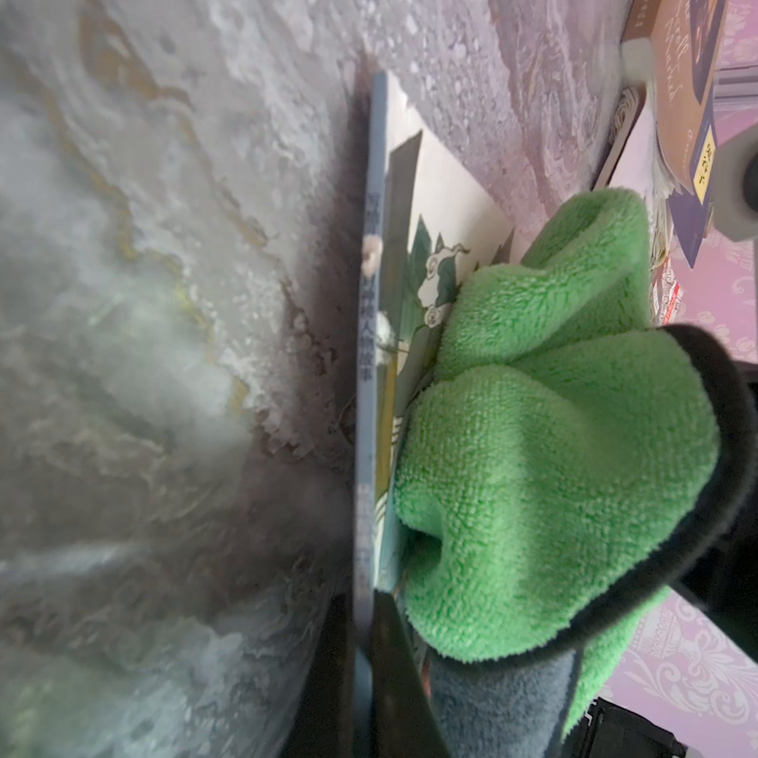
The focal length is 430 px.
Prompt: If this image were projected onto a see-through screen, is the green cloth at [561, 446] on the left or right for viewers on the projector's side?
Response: Right.

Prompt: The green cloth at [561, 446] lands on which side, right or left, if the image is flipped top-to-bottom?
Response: Right.

